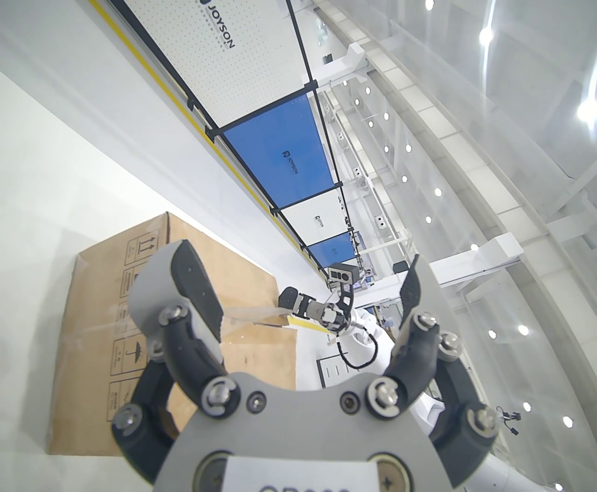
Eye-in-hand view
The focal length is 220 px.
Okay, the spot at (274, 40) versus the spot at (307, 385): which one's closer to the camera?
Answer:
the spot at (274, 40)
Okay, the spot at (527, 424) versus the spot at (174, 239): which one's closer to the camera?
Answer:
the spot at (174, 239)
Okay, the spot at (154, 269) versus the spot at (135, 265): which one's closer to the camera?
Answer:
the spot at (154, 269)
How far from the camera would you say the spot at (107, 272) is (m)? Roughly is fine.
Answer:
0.25 m
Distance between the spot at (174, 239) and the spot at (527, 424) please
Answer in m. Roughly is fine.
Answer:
7.11 m
